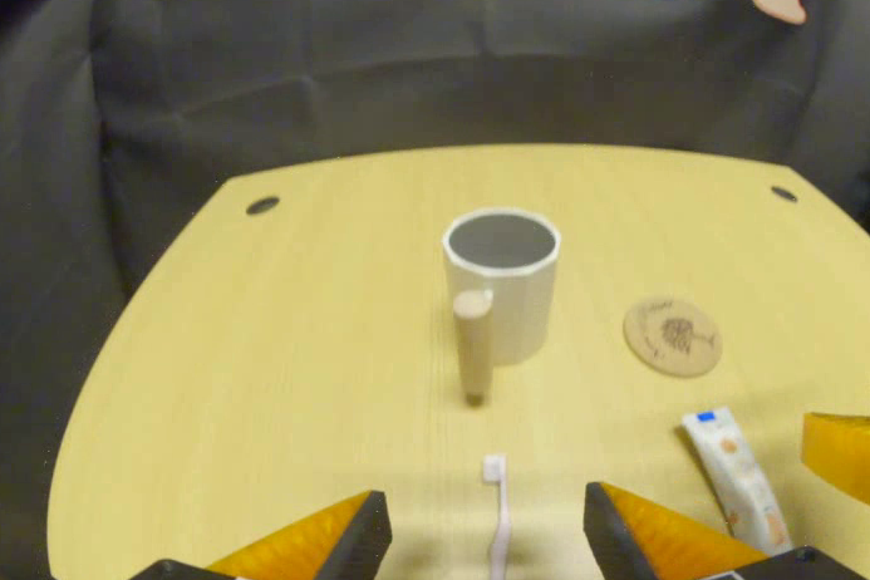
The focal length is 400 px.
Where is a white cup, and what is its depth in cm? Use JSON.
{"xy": [504, 241], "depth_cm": 31.6}
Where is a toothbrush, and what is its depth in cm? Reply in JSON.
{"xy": [492, 458], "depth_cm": 25.9}
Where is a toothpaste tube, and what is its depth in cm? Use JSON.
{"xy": [750, 505], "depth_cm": 18.8}
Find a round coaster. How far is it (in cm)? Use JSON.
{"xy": [671, 333], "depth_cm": 32.9}
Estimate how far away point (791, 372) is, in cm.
29.0
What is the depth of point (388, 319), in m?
0.364
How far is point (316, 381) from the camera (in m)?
0.315
